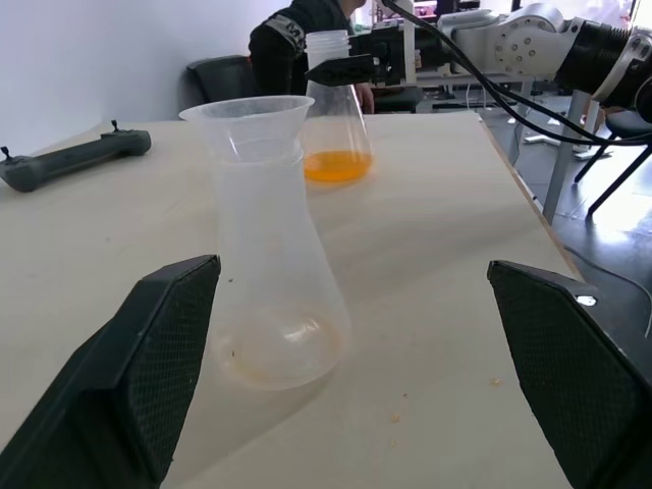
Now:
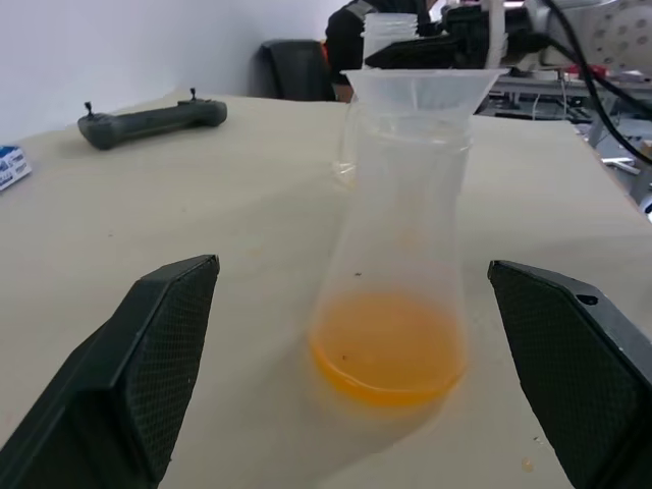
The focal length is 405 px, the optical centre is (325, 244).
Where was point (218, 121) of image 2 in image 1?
[143, 150]
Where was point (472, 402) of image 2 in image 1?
[368, 380]
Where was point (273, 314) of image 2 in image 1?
hidden
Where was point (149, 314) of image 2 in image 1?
on the gripper
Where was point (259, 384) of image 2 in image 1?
hidden
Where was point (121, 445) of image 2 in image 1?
on the gripper
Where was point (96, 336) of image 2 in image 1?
on the gripper
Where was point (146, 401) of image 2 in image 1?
on the gripper
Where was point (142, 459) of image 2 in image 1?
on the gripper
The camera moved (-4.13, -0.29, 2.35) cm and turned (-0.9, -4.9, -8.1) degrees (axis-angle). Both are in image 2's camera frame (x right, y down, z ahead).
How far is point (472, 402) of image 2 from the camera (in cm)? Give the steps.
Match in image 1: (368, 380)
Lens distortion: small
Corrected for the turn = (368, 380) rotated by (0.9, 4.9, 8.1) degrees = (384, 382)
Parallax in x = 384 - 472 = -88 px
Pixels from centre = 384 - 325 = 59 px
Depth = (focal length * move right - pixels from centre * move ahead) / parallax = (405 * (-4.13) - 59 * 2.35) / (-88) = (-1672.65 - 138.65) / (-88) = -1811.3 / (-88) = 20.6 cm
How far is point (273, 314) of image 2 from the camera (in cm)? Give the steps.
Match in image 1: hidden, so can't triangulate
Depth by eye ~ 25.6 cm
